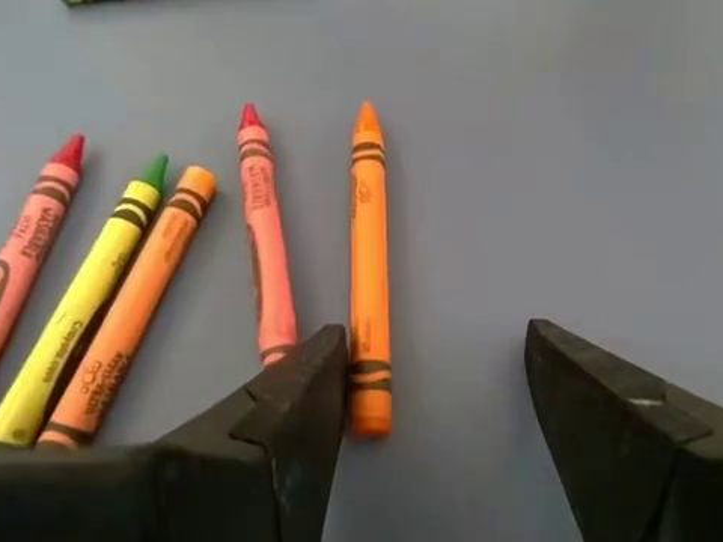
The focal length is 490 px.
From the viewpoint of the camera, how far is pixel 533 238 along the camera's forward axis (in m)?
0.122

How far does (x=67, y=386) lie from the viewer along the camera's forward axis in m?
0.112

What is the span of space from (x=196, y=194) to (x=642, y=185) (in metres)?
0.118

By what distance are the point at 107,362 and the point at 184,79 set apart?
0.096 m

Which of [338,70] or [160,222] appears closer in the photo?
[160,222]

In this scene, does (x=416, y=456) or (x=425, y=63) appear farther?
(x=425, y=63)

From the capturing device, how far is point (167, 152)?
0.478 ft

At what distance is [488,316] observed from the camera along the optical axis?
0.372 ft

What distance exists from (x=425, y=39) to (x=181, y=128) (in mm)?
83

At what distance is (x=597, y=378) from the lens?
7.5cm

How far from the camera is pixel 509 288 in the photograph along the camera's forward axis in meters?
0.116

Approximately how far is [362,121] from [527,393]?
82 mm

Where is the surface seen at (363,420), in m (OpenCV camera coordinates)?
(0.001, 0.030, 0.098)

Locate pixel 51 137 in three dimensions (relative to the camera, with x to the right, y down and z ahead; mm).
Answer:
(-93, -40, 153)

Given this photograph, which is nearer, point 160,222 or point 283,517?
point 283,517

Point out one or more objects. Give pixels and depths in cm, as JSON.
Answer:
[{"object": "red crayon", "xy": [264, 249], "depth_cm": 11.8}, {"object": "orange crayon", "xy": [369, 264], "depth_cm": 11.3}]

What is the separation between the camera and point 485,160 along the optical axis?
0.135 metres

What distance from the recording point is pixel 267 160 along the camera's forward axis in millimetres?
132
